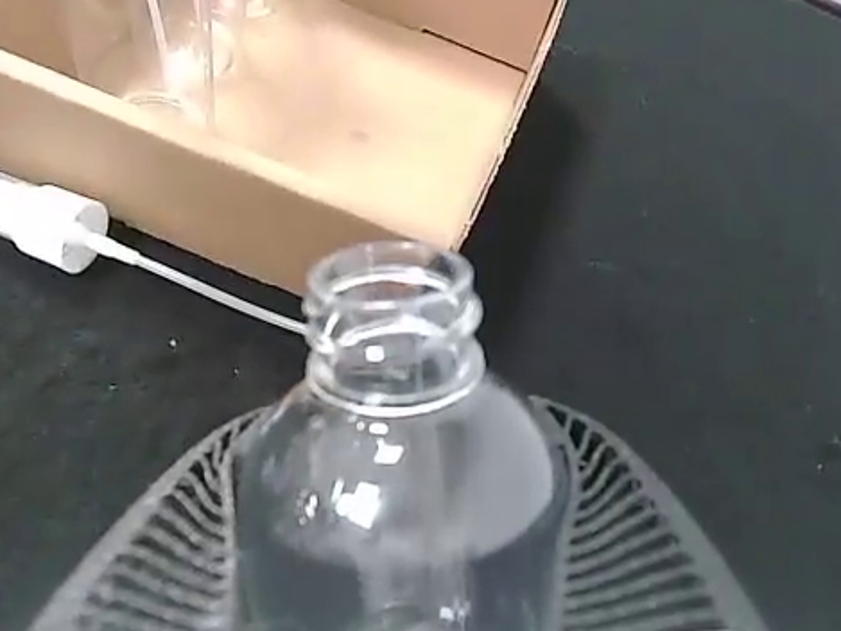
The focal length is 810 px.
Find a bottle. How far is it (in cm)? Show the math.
Position in the image: (402, 486)
Edges: (237, 483), (567, 483)
Span in pixels = 567 − 237 = 330 px
Actual span ≈ 5.2 cm
Distance = focal length × actual span ÷ span in pixels = 810 × 5.2 ÷ 330 = 12.8 cm
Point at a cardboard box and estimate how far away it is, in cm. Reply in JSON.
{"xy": [402, 47], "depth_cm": 33.7}
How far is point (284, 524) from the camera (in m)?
0.122
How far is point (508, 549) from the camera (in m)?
0.118
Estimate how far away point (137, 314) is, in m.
0.249
